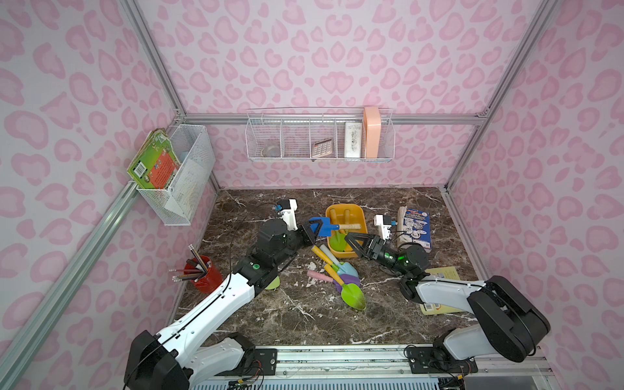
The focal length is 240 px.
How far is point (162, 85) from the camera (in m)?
0.85
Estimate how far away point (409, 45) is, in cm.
80.4
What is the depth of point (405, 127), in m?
1.03
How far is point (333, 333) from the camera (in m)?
0.80
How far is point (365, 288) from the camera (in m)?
0.90
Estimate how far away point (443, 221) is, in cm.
109.9
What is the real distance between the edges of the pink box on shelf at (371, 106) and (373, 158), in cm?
18.5
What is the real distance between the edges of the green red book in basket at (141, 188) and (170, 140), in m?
0.18
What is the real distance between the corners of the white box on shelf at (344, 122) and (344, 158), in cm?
13.8
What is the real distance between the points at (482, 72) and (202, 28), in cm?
95.5
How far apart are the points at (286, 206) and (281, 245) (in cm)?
13.9
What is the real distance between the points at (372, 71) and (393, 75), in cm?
7.7
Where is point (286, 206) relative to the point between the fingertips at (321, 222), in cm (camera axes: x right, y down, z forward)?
-9.7, -4.9, -6.2
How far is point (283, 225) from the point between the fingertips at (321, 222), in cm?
19.0
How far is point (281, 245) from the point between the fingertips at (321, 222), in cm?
19.6
